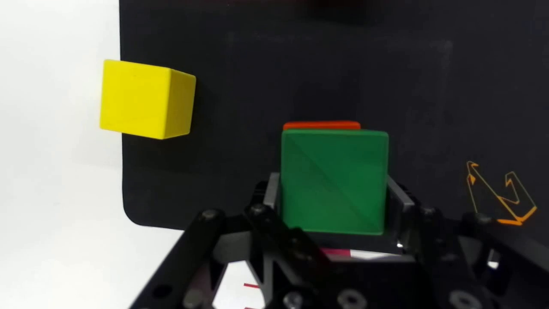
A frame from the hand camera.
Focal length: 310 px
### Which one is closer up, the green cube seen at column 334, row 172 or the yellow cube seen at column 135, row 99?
the green cube

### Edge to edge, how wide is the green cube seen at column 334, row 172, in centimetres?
roughly 5.1 cm

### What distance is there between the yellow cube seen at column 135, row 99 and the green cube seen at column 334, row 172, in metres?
roughly 0.149 m

